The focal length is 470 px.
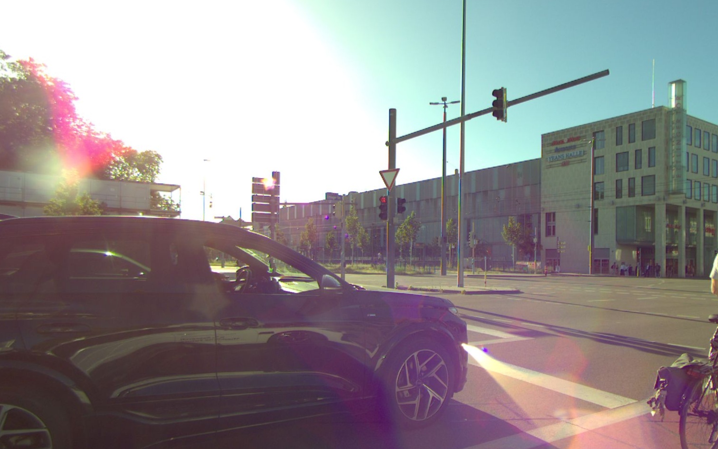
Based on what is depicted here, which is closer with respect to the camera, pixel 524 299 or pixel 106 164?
pixel 524 299

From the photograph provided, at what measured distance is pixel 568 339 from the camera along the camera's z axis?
7744 mm

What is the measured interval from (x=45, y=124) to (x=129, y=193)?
12.2m

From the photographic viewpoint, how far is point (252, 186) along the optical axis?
32.9 metres

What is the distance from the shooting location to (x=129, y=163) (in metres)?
64.4

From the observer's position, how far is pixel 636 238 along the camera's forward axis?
6317cm

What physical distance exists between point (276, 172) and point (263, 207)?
2599 millimetres

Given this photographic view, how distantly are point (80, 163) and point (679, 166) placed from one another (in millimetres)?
70577

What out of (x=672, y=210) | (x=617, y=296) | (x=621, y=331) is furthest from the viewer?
(x=672, y=210)

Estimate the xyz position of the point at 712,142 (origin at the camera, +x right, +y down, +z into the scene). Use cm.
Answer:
(5159, -1147, 6808)

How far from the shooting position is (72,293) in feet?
8.97

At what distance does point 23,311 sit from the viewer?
2.57 meters

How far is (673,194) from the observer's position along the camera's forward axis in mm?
61619

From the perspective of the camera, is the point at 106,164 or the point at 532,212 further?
the point at 532,212

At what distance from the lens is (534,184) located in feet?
246

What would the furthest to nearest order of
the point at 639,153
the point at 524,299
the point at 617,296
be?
the point at 639,153
the point at 617,296
the point at 524,299

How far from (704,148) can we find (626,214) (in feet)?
53.9

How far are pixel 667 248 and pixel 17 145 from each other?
87.3 m

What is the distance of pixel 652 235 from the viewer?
59.8 meters

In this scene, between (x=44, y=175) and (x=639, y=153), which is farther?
(x=639, y=153)

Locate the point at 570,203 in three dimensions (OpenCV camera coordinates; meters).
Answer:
(31.45, -2.99, 69.42)

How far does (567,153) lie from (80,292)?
75.7 m

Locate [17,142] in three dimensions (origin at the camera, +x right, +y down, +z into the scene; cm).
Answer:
(-3300, -753, 4662)
